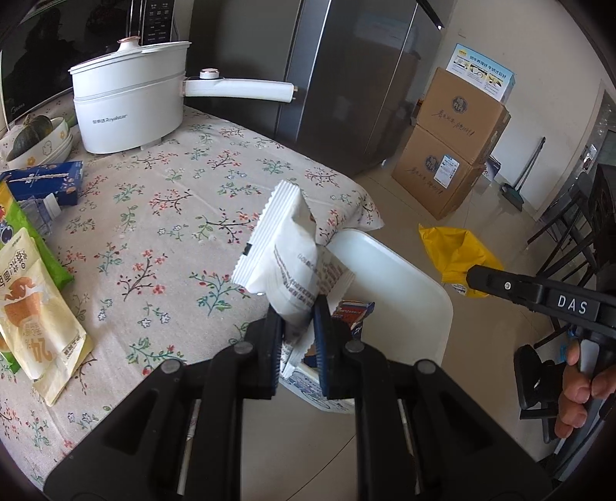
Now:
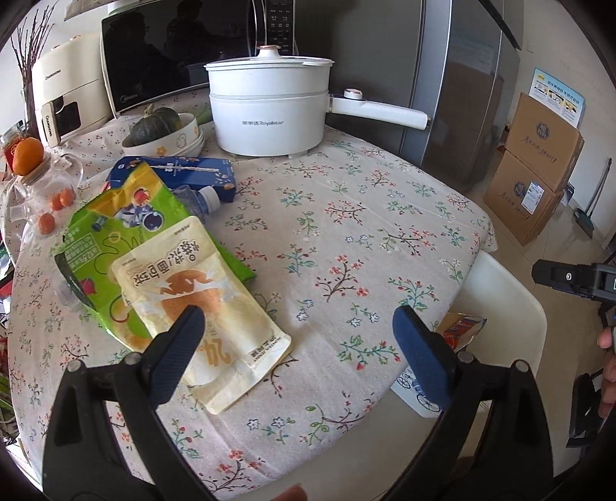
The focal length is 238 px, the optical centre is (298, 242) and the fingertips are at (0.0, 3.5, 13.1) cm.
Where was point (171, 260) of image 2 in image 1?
[11, 270]
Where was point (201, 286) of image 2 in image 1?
[29, 291]
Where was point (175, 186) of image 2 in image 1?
[25, 198]
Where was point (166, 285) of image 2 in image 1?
[8, 292]
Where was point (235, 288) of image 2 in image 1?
[50, 291]
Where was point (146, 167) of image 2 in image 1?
[4, 185]
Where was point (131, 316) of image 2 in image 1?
out of view
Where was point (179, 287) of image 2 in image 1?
[16, 293]
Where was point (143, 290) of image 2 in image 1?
out of view
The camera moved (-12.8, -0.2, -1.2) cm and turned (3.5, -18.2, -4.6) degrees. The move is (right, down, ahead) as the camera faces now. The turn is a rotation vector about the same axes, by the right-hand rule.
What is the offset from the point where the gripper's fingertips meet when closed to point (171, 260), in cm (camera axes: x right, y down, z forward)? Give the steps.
Same point in image 1: (11, 270)
Lens distortion: too large to triangulate
Estimated depth ≈ 18.4 cm
Right of the camera ≈ -11.0 cm
Down from the camera ≈ 1.6 cm
From the fingertips = (right, down, depth) − fingertips = (-11.0, 1.6, 18.4) − (0.0, 3.5, 13.1) = (-11.0, -1.9, 5.3) cm
Between the fingers? no
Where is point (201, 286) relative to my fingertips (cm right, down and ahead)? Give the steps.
Same point in image 1: (29, 291)
Lens distortion: too large to triangulate
Estimated depth ≈ 18.7 cm
Right of the camera ≈ -8.2 cm
Down from the camera ≈ 3.7 cm
From the fingertips = (right, down, depth) − fingertips = (-8.2, 3.7, 18.7) − (0.0, 3.5, 13.1) = (-8.2, 0.2, 5.6) cm
Between the fingers? no
